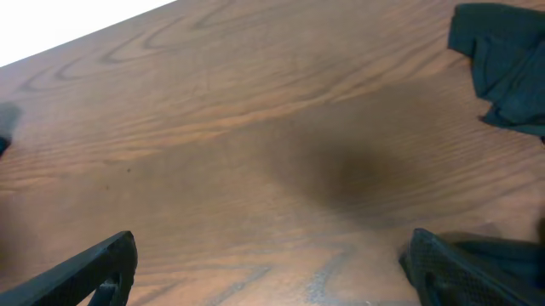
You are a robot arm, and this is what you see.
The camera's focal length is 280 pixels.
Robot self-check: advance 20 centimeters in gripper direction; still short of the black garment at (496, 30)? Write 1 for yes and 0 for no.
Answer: 1
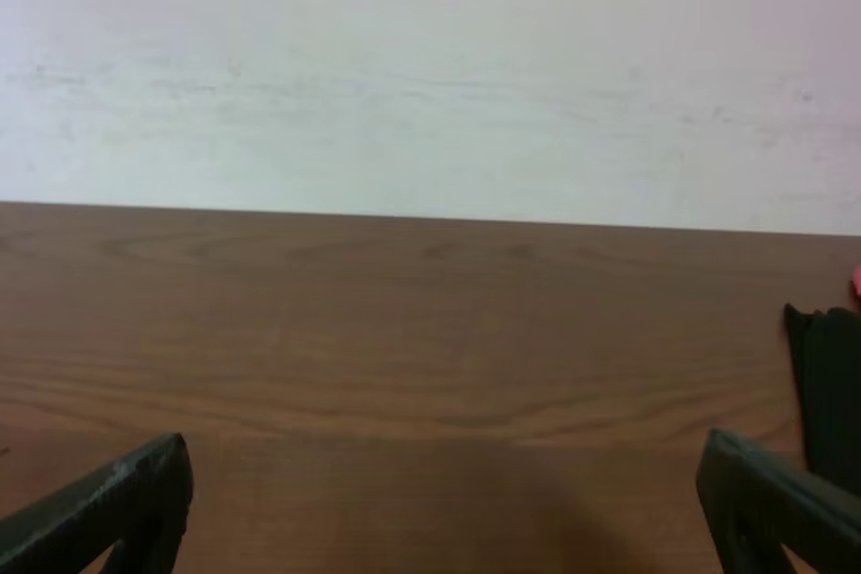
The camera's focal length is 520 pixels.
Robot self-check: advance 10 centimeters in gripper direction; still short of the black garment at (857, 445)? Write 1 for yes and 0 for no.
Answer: 1
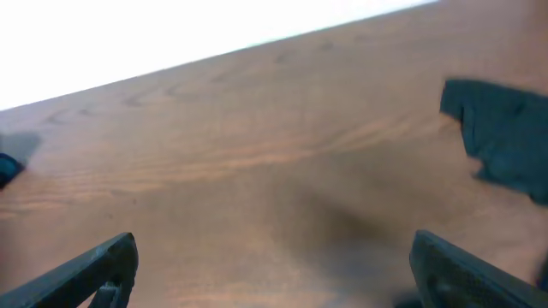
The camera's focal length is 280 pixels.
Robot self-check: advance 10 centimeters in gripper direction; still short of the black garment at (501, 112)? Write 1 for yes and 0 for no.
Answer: 1
